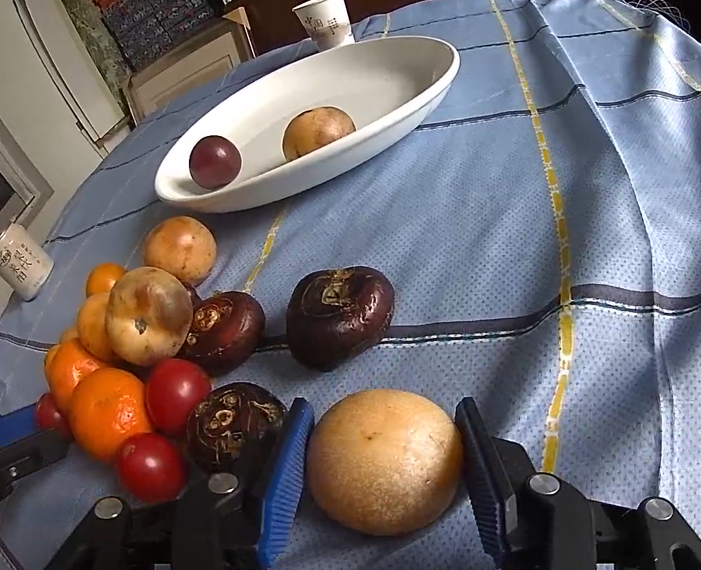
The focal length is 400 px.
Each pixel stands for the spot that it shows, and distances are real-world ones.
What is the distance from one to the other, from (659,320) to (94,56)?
194.6 cm

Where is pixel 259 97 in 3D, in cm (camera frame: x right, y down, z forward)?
(-9.7, -19.3, 37.4)

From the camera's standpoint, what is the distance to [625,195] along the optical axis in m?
0.138

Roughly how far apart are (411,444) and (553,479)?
0.039m

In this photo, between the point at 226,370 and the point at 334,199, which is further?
the point at 334,199

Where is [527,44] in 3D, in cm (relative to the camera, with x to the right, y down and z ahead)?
(16.3, -23.5, 30.6)

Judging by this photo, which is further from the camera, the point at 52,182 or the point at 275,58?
the point at 52,182

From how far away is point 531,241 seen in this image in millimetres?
159

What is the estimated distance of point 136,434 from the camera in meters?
0.138

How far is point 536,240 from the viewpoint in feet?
0.517

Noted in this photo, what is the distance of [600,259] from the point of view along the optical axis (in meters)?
0.127

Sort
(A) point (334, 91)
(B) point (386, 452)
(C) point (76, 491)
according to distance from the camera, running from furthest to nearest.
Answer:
(A) point (334, 91), (C) point (76, 491), (B) point (386, 452)

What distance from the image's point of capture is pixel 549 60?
0.254 meters

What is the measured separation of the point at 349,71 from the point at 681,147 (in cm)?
30.2

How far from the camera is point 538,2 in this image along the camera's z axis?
39.3cm

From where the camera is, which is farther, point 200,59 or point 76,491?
point 200,59

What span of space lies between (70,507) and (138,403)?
87 mm

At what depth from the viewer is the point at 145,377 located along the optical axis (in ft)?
0.562

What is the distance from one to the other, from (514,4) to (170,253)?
0.541 metres

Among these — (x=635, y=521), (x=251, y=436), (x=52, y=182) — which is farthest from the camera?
(x=52, y=182)

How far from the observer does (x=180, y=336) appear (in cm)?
16.4

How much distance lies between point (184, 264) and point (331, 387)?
0.370ft

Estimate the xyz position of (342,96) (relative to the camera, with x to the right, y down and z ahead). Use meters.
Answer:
(-0.010, -0.170, 0.333)
